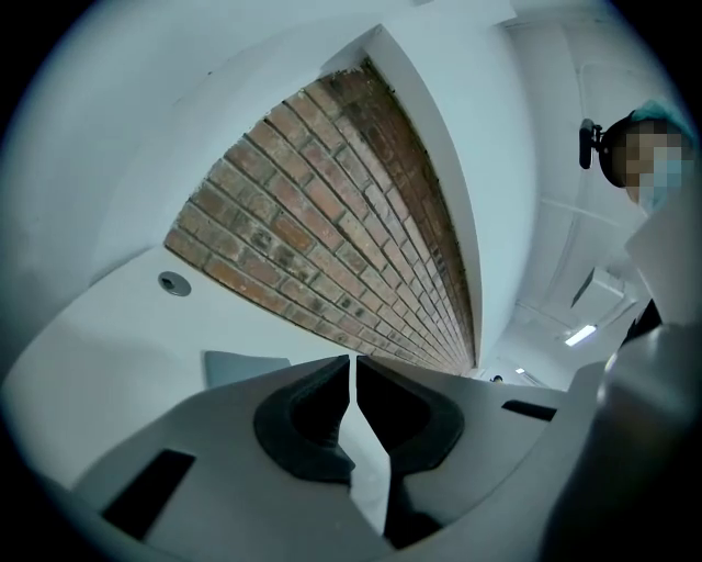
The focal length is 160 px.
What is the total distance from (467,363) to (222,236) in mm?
3964

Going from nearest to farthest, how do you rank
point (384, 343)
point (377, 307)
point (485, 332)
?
point (377, 307) < point (384, 343) < point (485, 332)

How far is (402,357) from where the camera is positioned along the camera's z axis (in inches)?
37.11

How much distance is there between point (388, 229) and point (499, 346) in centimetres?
457.1

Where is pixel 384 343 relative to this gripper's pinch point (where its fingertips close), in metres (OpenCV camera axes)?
(0.154, 0.273, 0.664)

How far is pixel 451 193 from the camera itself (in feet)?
1.624

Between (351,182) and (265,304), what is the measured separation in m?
0.404

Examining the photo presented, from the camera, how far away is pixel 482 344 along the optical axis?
1.711m

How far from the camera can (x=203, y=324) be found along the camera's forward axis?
222 mm

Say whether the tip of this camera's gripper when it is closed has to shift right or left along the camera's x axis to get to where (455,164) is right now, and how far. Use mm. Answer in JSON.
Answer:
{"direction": "right", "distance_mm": 297}

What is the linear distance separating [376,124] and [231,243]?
494mm

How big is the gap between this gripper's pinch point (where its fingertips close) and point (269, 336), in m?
0.320

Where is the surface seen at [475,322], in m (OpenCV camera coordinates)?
(1.181, 0.434, 1.338)

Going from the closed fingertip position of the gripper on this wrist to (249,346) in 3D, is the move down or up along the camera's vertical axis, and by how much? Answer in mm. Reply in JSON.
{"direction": "down", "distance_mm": 80}

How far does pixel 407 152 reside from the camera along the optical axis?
0.445 metres

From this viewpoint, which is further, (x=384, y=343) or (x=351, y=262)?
(x=384, y=343)

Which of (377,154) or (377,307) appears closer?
(377,154)

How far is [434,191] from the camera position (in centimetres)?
56.0

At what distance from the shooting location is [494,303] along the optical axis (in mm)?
1160

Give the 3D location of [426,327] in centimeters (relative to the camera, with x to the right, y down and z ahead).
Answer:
(45.6, 31.1, 94.0)

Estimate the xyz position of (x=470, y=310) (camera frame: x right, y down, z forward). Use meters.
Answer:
(1.049, 0.296, 1.274)

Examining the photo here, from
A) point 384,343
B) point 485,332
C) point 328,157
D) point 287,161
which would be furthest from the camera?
point 485,332

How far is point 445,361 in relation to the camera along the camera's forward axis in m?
1.579

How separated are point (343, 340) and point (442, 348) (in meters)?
1.145

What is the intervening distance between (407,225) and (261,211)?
0.463 meters

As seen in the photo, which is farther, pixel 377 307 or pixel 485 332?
pixel 485 332

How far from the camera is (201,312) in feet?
0.774
